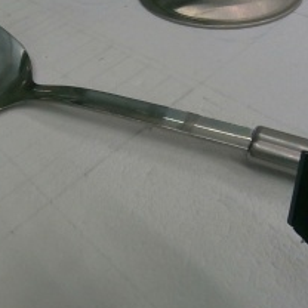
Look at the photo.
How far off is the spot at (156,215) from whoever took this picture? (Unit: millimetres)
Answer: I'd say 156 millimetres.
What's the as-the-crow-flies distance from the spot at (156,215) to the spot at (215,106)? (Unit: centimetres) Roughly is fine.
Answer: About 8 centimetres apart.
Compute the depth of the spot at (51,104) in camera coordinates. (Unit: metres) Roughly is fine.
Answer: Maybe 0.20 metres.
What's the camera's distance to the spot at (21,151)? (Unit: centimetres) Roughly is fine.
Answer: Somewhere near 18 centimetres.
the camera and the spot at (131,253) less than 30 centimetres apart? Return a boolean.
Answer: true
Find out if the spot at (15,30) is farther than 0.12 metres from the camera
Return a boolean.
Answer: true
